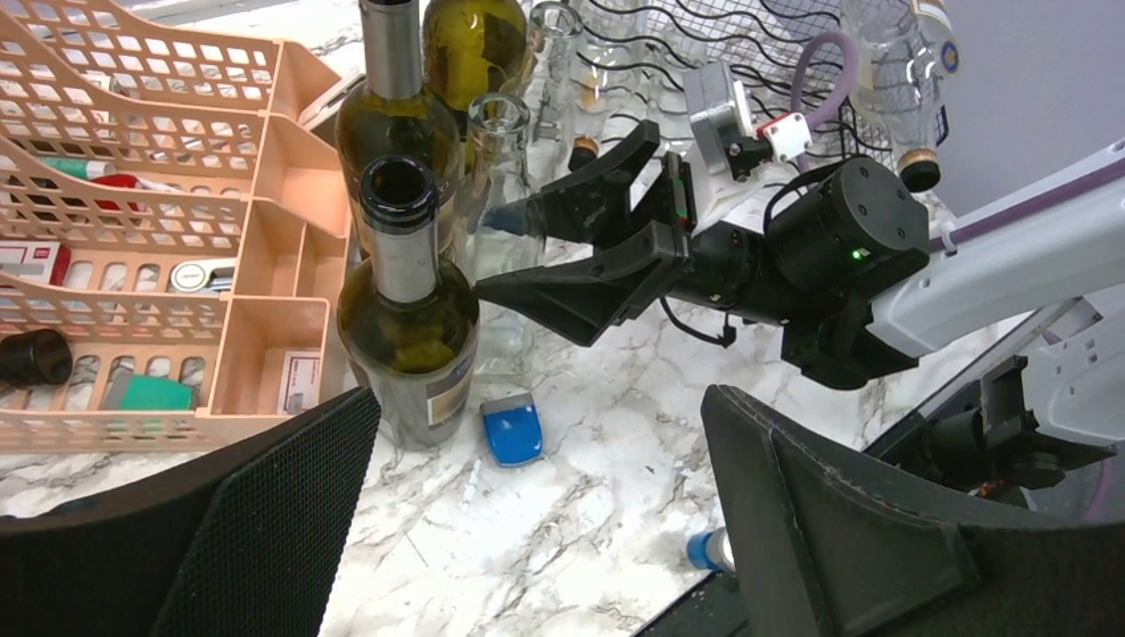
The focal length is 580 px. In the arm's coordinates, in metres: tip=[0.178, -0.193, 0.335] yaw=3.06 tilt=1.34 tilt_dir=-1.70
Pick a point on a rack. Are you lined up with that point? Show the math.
Rack: pixel (247, 205)
Going straight down, the gripper lands at: (465, 538)
Gap right in the picture: about -0.180 m
Gap up in the picture: about 0.217 m
Picture right, in the arm's axes = (cos(yaw), sin(yaw)) = (cos(3.06), sin(3.06)) = (-0.997, 0.082)
Picture up, in the arm's axes = (-sin(yaw), cos(yaw)) = (-0.082, -0.997)
Move = gap right * picture right + gap up * picture up = -0.180 * (-0.997, 0.082) + 0.217 * (-0.082, -0.997) = (0.162, -0.231) m
Target = tip + move = (0.178, -0.193) + (0.162, -0.231) = (0.340, -0.424) m
Length of the move = sqrt(0.162^2 + (-0.231)^2) = 0.282 m
Lined up (within 0.02 m)? 0.282 >= 0.02, so no
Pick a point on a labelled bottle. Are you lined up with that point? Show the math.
Labelled bottle: pixel (407, 315)
Going straight down, the gripper lands at: (465, 538)
Gap right in the picture: about -0.045 m
Gap up in the picture: about 0.076 m
Picture right, in the arm's axes = (cos(yaw), sin(yaw)) = (cos(3.06), sin(3.06)) = (-0.997, 0.082)
Picture up, in the arm's axes = (-sin(yaw), cos(yaw)) = (-0.082, -0.997)
Move = gap right * picture right + gap up * picture up = -0.045 * (-0.997, 0.082) + 0.076 * (-0.082, -0.997) = (0.039, -0.079) m
Target = tip + move = (0.178, -0.193) + (0.039, -0.079) = (0.217, -0.272) m
Length of the move = sqrt(0.039^2 + (-0.079)^2) = 0.088 m
Lined up (within 0.02 m)? 0.088 >= 0.02, so no
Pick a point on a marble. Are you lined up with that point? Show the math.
Marble: pixel (532, 550)
Going straight down, the gripper lands at: (465, 538)
Gap right in the picture: about 0.051 m
Gap up in the picture: about -0.007 m
Picture right, in the arm's axes = (cos(yaw), sin(yaw)) = (cos(3.06), sin(3.06)) = (-0.997, 0.082)
Picture up, in the arm's axes = (-sin(yaw), cos(yaw)) = (-0.082, -0.997)
Move = gap right * picture right + gap up * picture up = 0.051 * (-0.997, 0.082) + (-0.007) * (-0.082, -0.997) = (-0.050, 0.011) m
Target = tip + move = (0.178, -0.193) + (-0.050, 0.011) = (0.128, -0.182) m
Length of the move = sqrt((-0.050)^2 + 0.011^2) = 0.051 m
Lined up (within 0.02 m)? 0.051 >= 0.02, so no
